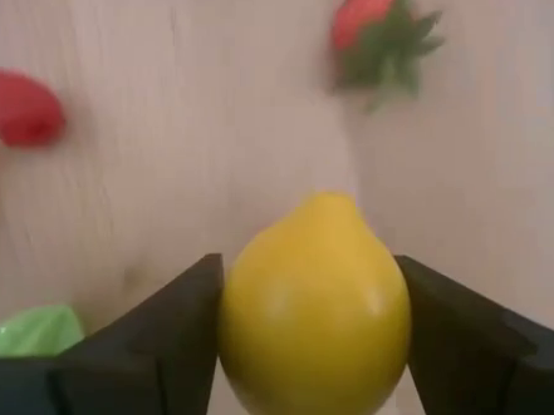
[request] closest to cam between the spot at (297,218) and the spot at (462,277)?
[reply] the spot at (297,218)
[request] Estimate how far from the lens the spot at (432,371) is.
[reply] 8.4 cm
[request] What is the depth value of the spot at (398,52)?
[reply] 13.8 cm
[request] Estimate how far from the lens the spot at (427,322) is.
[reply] 8.5 cm
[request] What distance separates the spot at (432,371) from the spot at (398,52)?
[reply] 10.3 cm
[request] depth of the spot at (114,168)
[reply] 15.0 cm
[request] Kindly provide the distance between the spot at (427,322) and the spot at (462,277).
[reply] 8.6 cm
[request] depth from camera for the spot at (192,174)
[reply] 15.3 cm
